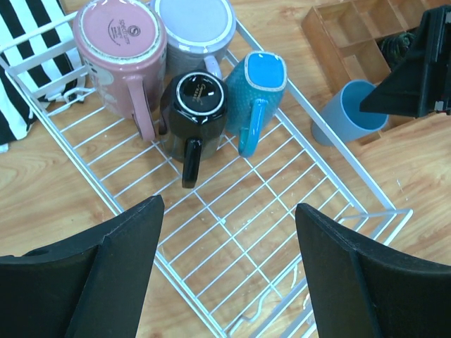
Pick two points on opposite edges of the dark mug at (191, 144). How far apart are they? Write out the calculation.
Real size ≈ 13.0 cm
Edge pixels: (189, 188), (195, 71)
Apparent size = √((195 - 189)² + (188 - 71)²) = 117 px
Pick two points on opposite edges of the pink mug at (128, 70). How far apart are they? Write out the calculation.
Real size ≈ 7.6 cm
Edge pixels: (88, 70), (165, 70)
Apparent size = 165 - 88 = 77 px
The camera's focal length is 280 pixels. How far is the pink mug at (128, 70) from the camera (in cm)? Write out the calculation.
Distance from the camera = focal length × real size / apparent size = 280 × 7.6 / 77 = 27.6 cm
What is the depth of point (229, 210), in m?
0.41
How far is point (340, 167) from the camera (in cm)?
47.2
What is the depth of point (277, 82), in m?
0.30
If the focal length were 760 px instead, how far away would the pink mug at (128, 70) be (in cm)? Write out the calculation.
Distance from the camera = focal length × real size / apparent size = 760 × 7.6 / 77 = 75.0 cm
